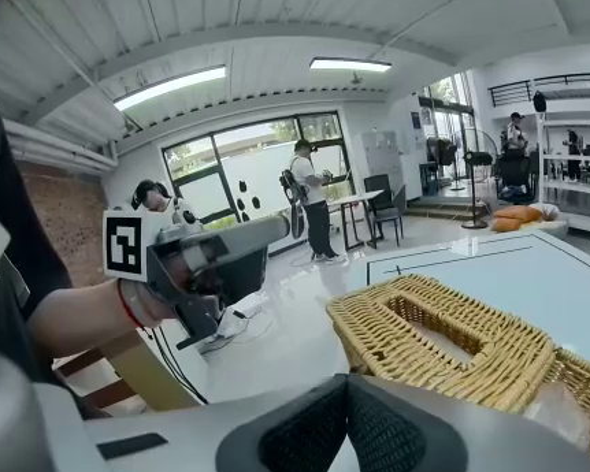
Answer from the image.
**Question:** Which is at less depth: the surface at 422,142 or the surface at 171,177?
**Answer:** the surface at 171,177

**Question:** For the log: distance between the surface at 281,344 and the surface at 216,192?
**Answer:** 3.3 meters

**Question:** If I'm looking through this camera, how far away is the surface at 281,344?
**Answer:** 1.6 meters

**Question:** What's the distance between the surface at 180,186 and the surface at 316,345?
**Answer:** 3.8 meters

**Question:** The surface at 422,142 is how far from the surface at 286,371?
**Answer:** 5.7 meters

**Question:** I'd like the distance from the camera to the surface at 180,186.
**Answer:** 3.9 meters

